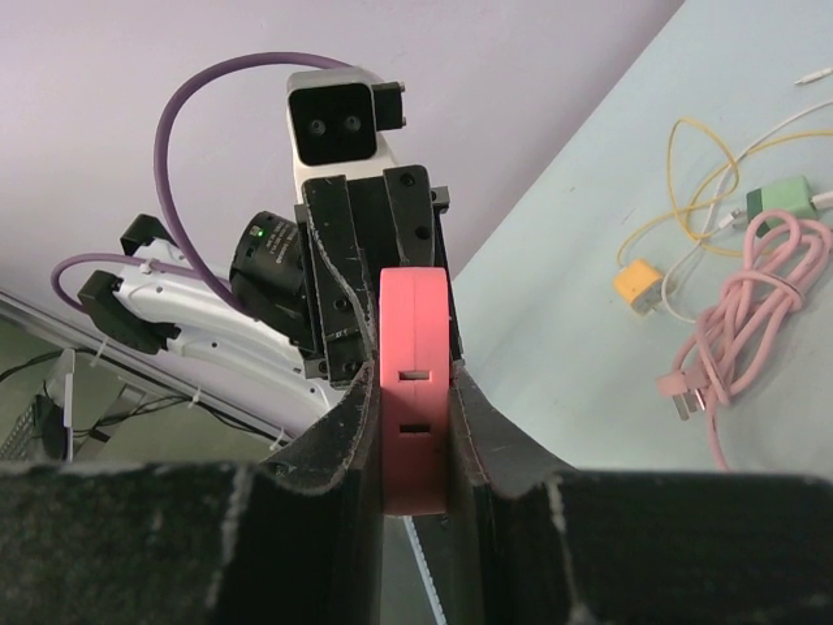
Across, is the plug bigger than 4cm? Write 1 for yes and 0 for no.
0
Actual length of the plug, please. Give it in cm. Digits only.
5.9
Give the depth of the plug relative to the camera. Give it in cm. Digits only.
11.9
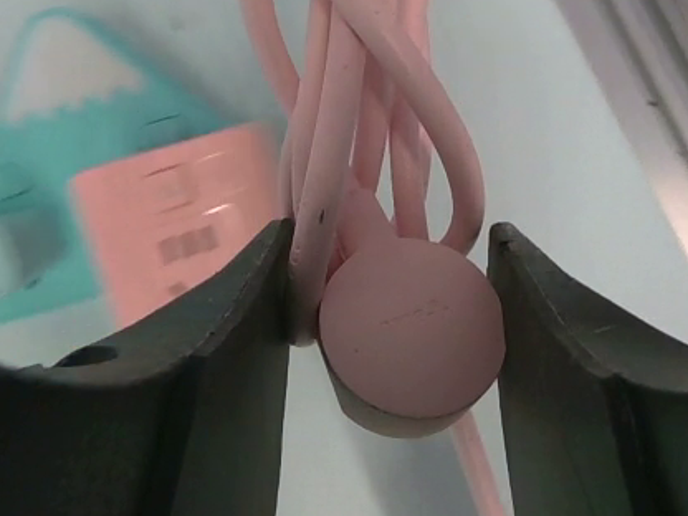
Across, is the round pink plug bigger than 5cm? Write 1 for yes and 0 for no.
0
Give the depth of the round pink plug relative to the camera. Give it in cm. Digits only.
11.5
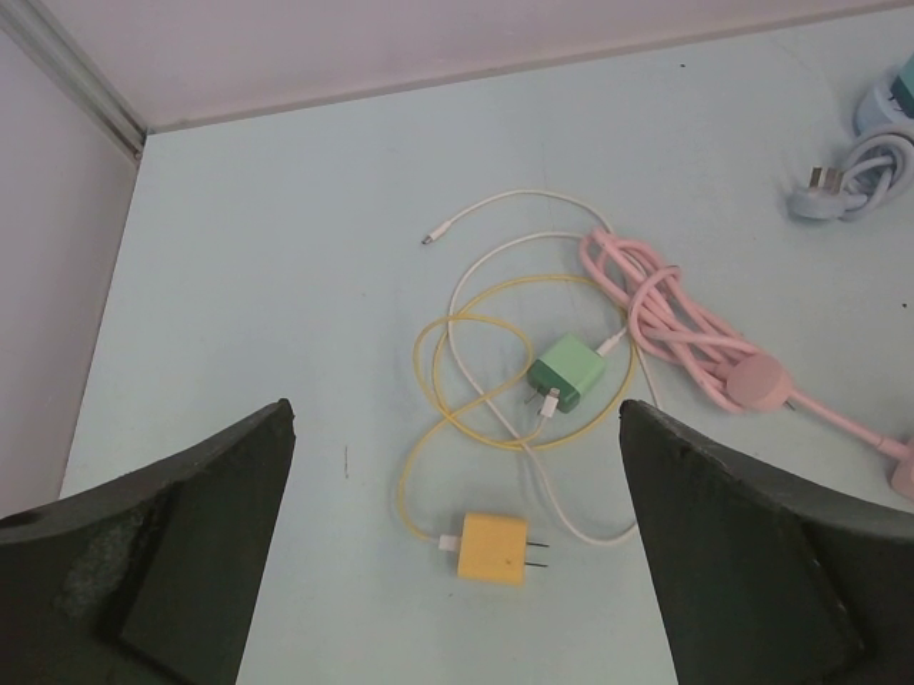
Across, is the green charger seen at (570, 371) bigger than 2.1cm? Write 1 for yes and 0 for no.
1
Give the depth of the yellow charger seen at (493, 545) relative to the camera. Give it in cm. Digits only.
35.8
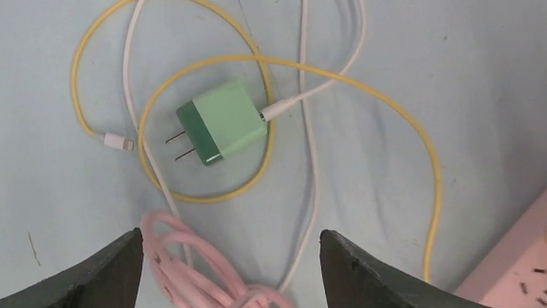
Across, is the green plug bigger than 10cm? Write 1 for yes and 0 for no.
0
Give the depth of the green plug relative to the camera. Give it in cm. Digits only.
23.5
